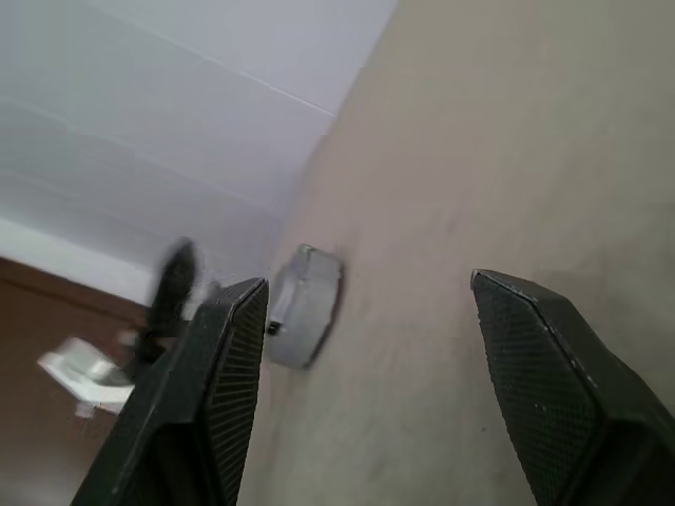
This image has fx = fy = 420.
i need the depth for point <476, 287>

3.8 inches

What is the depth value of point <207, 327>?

2.8 inches

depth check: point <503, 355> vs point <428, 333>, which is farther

Point <428, 333>

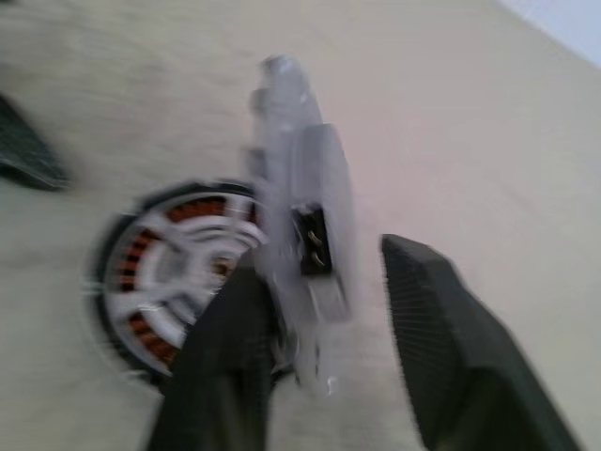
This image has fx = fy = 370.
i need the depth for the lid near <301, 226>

2.9 inches

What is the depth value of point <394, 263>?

3.5 inches

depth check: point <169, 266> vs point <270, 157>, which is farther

Point <169, 266>

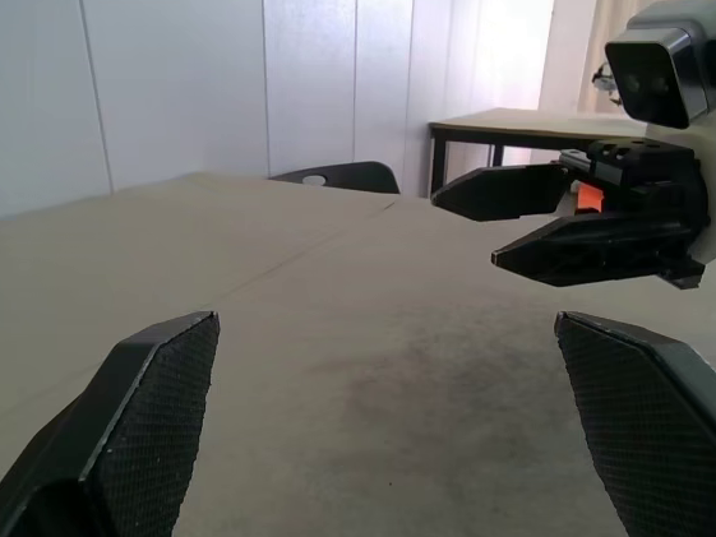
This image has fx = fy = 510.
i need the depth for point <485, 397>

10.7 inches

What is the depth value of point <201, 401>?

3.7 inches

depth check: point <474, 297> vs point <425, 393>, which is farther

Point <474, 297>

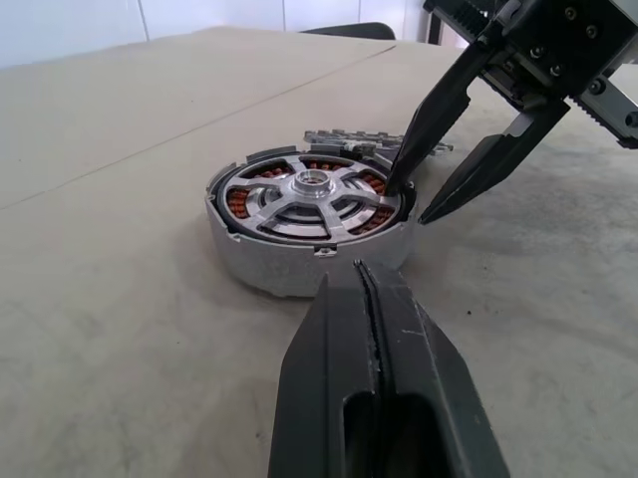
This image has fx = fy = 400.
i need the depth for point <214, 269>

6.8 inches

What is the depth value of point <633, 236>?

7.1 inches

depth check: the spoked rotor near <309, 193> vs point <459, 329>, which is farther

The spoked rotor near <309, 193>

